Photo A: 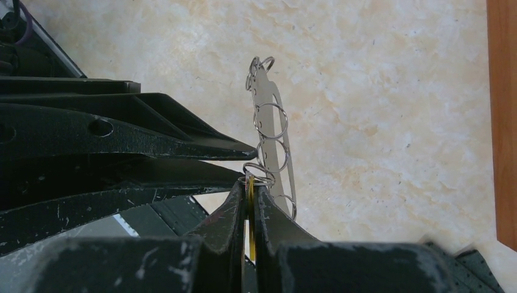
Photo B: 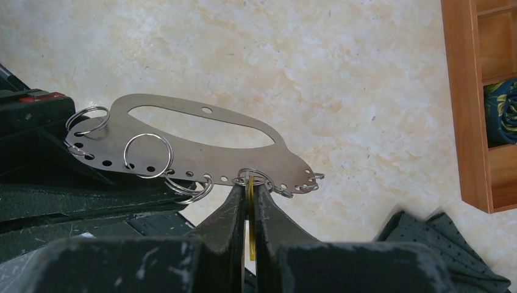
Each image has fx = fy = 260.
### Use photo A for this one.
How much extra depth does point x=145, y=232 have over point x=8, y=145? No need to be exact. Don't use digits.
Thirty-four centimetres.

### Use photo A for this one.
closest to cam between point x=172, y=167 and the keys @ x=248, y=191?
The keys @ x=248, y=191.

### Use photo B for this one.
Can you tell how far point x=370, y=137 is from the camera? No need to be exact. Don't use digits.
Thirty-eight centimetres.

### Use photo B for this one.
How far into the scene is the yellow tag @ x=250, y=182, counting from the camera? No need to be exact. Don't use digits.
Thirteen centimetres.

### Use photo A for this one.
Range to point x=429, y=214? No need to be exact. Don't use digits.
Thirty-nine centimetres.

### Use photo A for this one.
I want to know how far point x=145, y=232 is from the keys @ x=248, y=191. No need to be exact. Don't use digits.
Thirty-nine centimetres.

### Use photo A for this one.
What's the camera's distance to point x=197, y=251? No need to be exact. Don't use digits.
Three centimetres.

